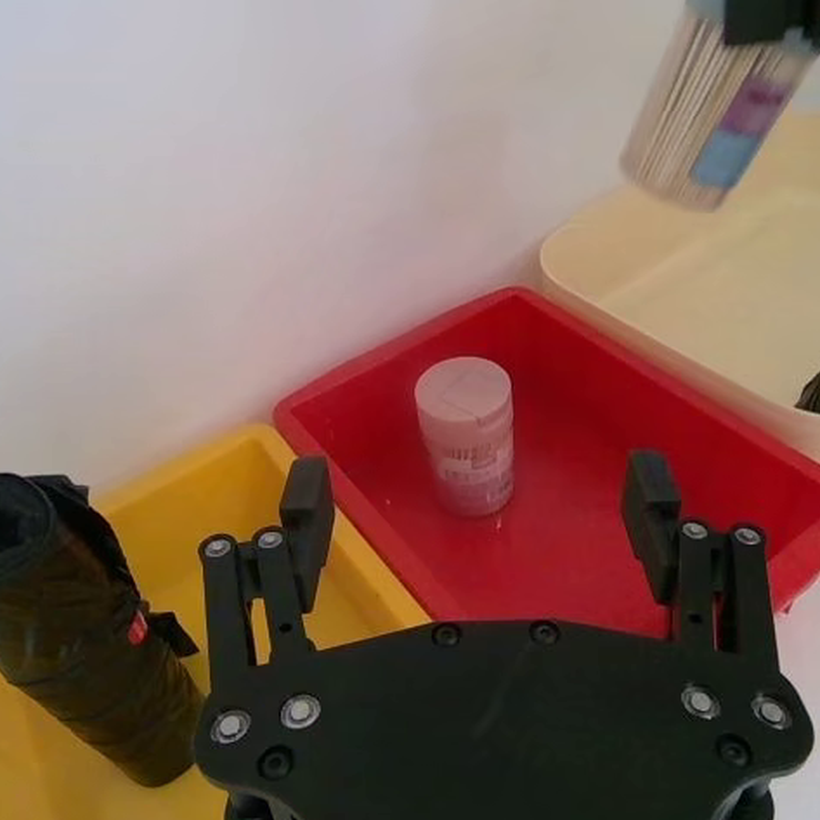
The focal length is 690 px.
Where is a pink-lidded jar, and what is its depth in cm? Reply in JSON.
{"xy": [465, 394], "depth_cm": 34.2}
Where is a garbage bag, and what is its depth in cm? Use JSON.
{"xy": [26, 567], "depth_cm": 19.3}
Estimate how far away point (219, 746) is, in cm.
10.4
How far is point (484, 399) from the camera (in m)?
0.338
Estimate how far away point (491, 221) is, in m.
0.439
